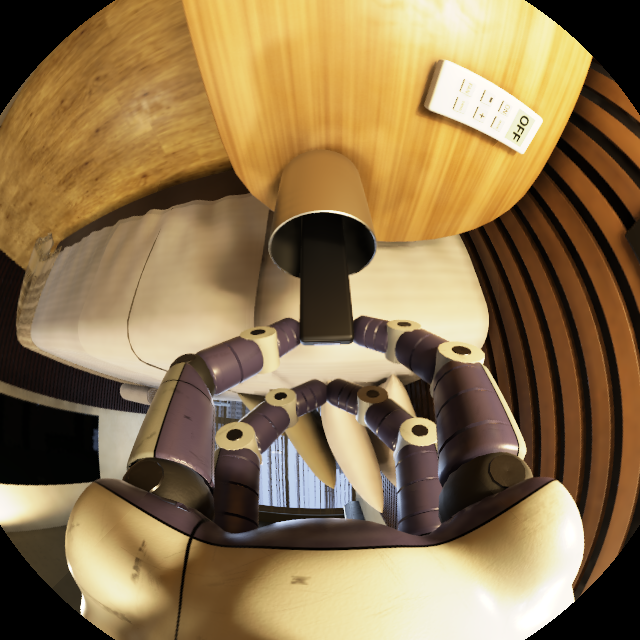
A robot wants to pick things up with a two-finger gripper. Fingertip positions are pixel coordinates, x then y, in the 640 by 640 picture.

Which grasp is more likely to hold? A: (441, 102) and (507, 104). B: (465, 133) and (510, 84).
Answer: B

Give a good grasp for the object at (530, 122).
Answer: [[473, 136], [499, 78]]

